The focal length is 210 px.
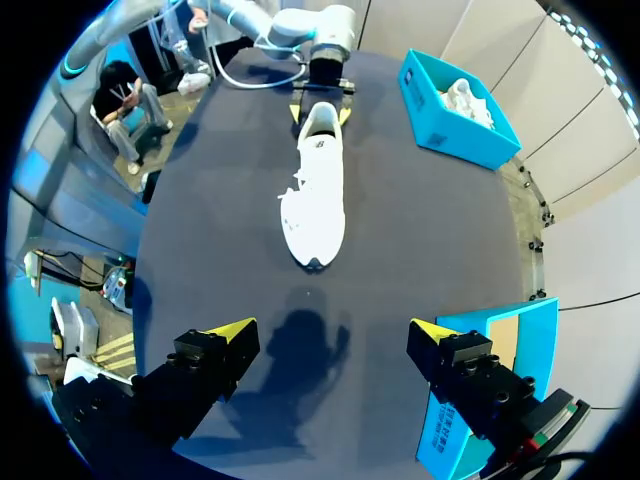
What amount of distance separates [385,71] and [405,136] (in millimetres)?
373

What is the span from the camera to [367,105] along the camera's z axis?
486 millimetres

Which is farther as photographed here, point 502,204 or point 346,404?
point 502,204

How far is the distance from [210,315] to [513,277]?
0.710 m

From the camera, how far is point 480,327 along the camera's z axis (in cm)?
23.6

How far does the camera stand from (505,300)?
391 millimetres

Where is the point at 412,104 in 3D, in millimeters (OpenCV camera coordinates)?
(219, -398, 466)

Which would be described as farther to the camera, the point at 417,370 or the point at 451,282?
the point at 451,282

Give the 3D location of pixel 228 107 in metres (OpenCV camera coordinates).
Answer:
(-0.295, -0.385, 0.438)

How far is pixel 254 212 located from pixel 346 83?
0.331 metres

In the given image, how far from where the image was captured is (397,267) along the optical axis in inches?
14.92

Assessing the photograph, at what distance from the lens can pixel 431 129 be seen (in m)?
0.402

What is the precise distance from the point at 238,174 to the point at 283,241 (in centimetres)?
18.0

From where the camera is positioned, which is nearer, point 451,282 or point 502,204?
point 451,282

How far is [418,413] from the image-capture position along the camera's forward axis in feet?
1.005

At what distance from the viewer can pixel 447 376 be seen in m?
0.062

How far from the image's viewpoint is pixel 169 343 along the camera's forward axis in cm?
28.5

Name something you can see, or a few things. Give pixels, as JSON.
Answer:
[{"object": "teal shoebox", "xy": [540, 338]}]
